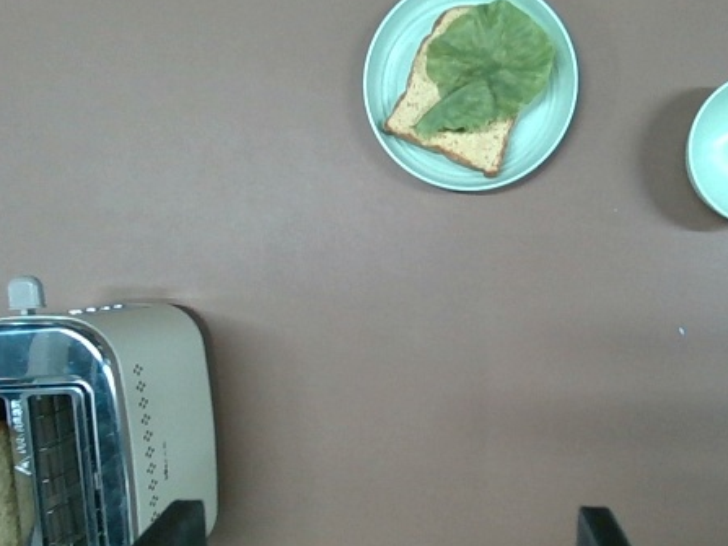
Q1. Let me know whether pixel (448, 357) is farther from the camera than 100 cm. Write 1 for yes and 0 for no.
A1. 0

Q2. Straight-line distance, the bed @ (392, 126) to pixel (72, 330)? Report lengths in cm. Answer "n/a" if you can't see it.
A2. n/a

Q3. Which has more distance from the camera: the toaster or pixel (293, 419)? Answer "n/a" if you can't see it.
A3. I'd go with pixel (293, 419).

